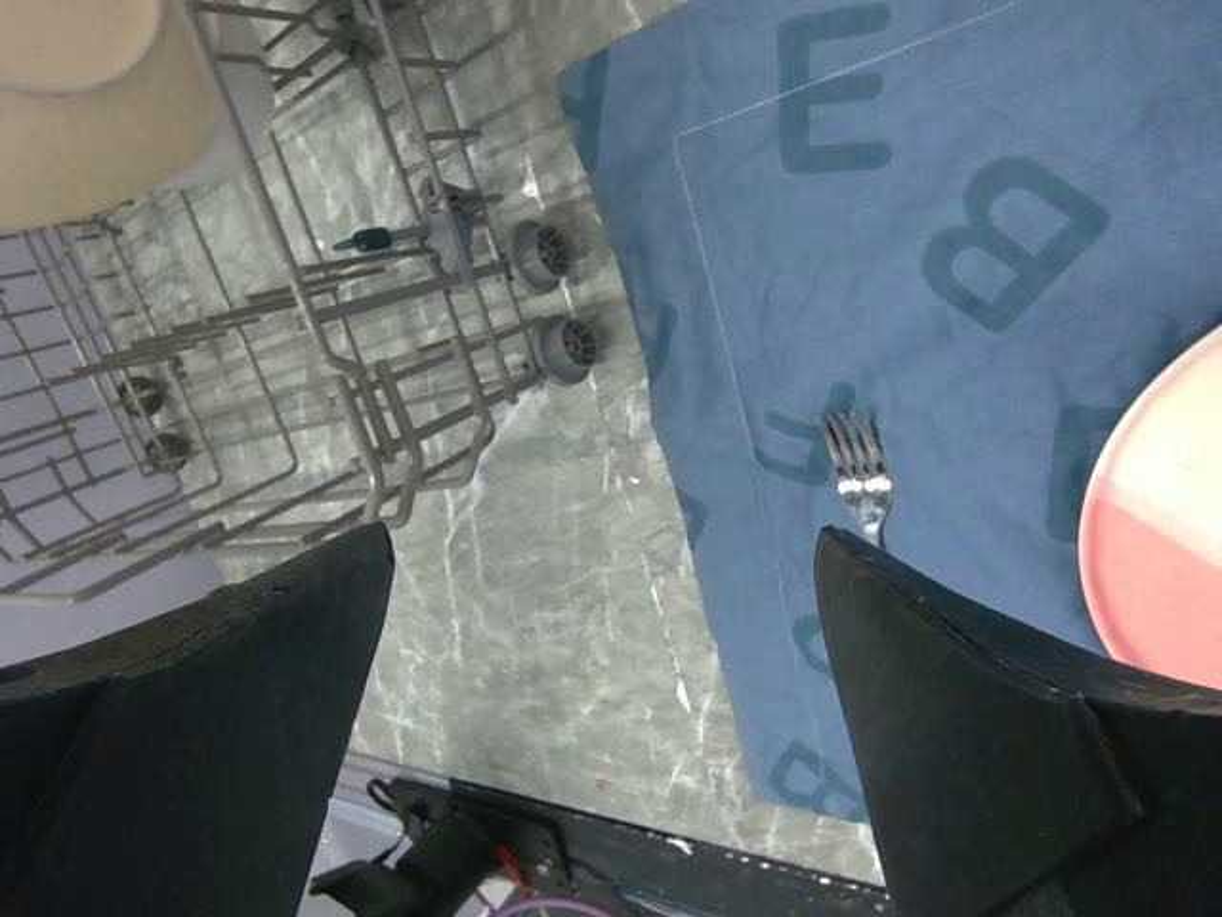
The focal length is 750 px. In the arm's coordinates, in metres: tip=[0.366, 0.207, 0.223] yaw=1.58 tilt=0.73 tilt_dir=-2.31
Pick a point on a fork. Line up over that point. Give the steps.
Fork: pixel (854, 449)
Where the gripper would land: (887, 335)
Offset right in the image ≈ -0.007 m
Offset up in the image ≈ -0.052 m
Image right, in the arm's axes = (cos(yaw), sin(yaw)) = (cos(1.58), sin(1.58)) = (-0.009, 1.000)
Image up, in the arm's axes = (-sin(yaw), cos(yaw)) = (-1.000, -0.009)
Move = offset right * image right + offset up * image up = -0.007 * (-0.009, 1.000) + (-0.052) * (-1.000, -0.009) = (0.052, -0.007) m
New position = tip + move = (0.366, 0.207) + (0.052, -0.007) = (0.418, 0.200) m
Distance to move = sqrt(0.052^2 + (-0.007)^2) = 0.052 m
Lined up before moving (within 0.02 m)? 0.052 >= 0.02, so no
